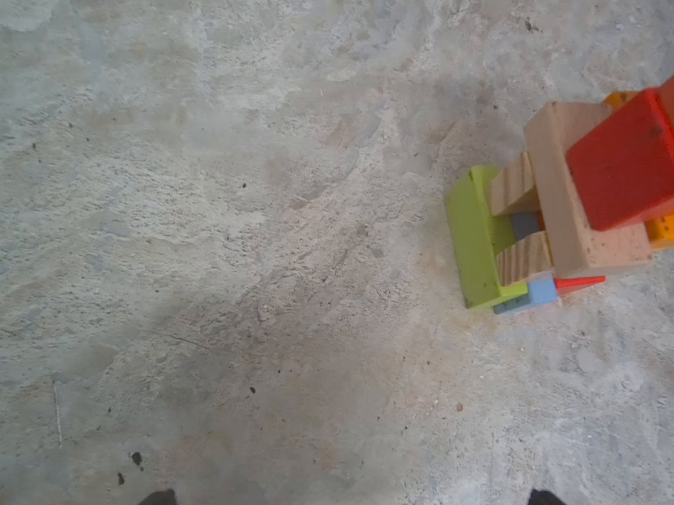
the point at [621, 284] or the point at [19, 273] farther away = the point at [621, 284]
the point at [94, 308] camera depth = 15.9 centimeters
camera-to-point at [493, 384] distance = 17.9 centimeters
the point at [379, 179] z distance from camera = 20.3 centimeters
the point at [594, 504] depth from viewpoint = 16.9 centimeters
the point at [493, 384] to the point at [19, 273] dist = 21.9 centimeters
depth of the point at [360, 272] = 18.5 centimeters
